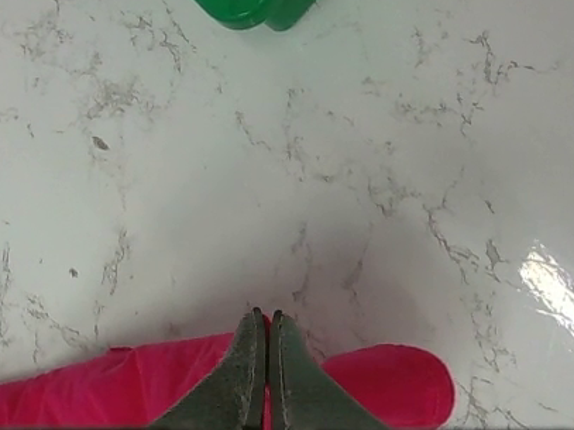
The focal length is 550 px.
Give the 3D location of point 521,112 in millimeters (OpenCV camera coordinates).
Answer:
(105, -46, 252)

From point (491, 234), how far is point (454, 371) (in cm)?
6.6

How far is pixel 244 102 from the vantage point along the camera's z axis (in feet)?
0.976

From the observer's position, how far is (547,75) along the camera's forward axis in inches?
9.79

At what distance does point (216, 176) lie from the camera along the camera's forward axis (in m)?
0.302

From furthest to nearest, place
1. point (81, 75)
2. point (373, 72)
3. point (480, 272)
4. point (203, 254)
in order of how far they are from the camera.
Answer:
point (81, 75)
point (203, 254)
point (373, 72)
point (480, 272)

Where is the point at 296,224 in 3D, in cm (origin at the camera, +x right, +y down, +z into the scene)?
(0.5, 0.5, 28.5)

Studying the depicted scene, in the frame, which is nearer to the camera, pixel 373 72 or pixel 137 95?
pixel 373 72

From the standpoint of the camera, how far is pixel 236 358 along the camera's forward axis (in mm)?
109

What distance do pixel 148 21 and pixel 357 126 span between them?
139 millimetres

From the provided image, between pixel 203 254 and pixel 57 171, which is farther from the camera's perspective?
pixel 57 171

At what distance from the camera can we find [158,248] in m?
0.313

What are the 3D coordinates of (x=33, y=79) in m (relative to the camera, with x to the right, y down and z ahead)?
(-0.160, -0.085, 0.348)

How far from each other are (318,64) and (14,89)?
0.660ft

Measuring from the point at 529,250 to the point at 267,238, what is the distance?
0.416 ft

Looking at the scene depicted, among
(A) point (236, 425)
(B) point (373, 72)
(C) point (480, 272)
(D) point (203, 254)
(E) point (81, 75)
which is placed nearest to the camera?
(A) point (236, 425)

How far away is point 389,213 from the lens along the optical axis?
270mm

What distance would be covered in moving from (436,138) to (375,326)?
9.5cm

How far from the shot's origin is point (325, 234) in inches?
11.03

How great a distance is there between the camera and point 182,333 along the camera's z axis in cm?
30.6

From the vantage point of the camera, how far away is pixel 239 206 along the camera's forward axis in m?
0.297

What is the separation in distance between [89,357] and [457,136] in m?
0.243

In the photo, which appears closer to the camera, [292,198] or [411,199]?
[411,199]
